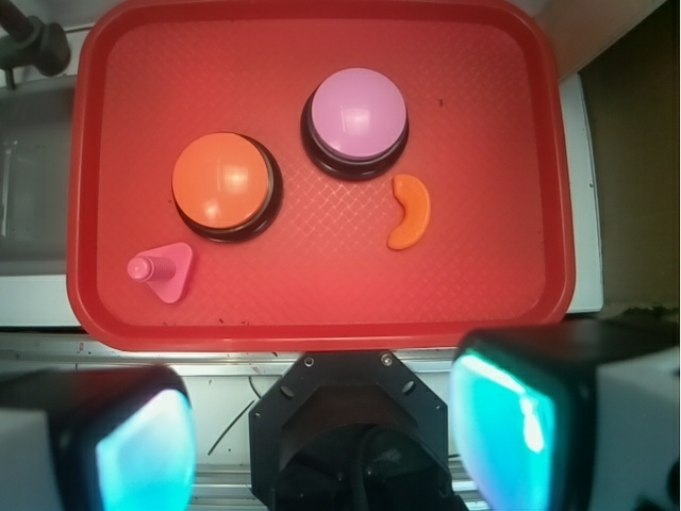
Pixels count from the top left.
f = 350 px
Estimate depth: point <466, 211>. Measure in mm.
About 295 millimetres.
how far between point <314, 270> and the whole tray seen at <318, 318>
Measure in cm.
Estimated: 3.9 centimetres.
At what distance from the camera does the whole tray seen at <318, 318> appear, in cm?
28.6 centimetres from the camera.
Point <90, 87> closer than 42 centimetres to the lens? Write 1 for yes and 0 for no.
1
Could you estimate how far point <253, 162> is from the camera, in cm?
Maybe 25.6 centimetres.
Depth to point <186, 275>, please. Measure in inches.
It's about 10.7 inches away.
